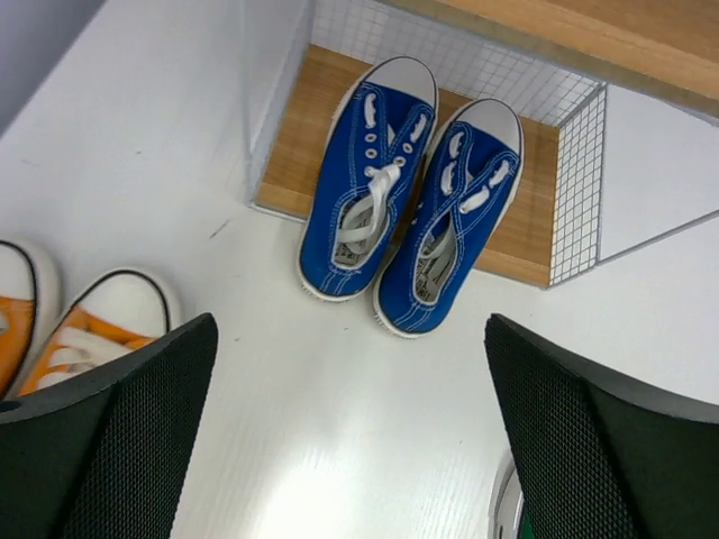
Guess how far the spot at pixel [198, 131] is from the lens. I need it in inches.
16.1 inches
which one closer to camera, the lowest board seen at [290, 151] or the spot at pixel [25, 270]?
The spot at pixel [25, 270]
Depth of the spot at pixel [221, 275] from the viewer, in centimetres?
37.4 centimetres
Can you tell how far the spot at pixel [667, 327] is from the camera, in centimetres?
45.1 centimetres
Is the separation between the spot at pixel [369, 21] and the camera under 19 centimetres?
No
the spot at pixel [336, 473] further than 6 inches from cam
Yes
